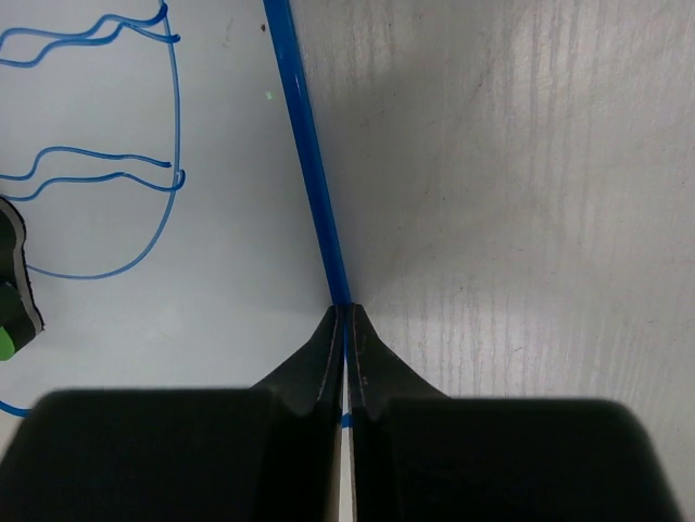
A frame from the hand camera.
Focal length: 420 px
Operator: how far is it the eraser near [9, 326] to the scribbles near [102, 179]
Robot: 8.2 cm
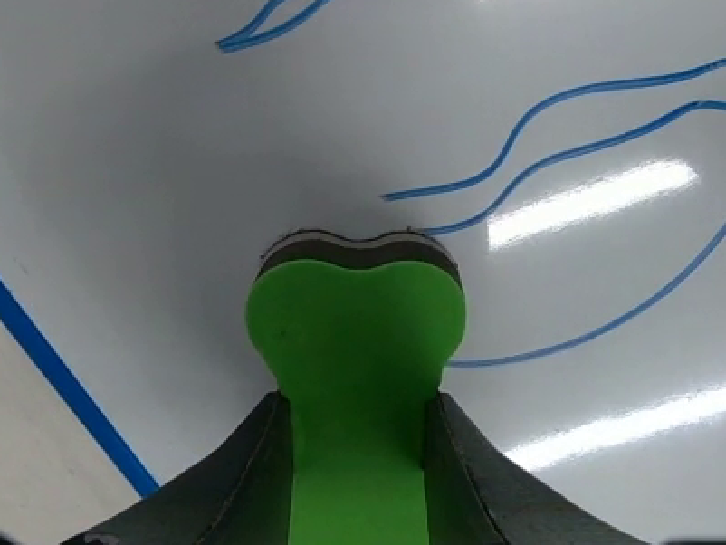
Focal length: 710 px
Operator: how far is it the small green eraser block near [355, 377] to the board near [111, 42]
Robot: 7.5 cm
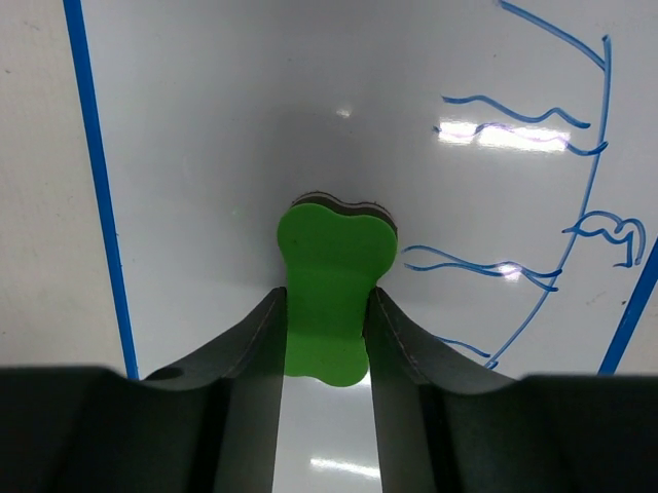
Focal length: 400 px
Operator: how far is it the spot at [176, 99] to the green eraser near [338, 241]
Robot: 7.7 cm
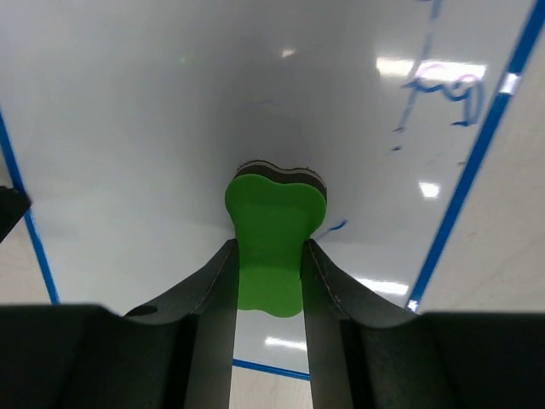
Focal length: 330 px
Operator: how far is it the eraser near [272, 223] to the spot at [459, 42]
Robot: 9.3 cm
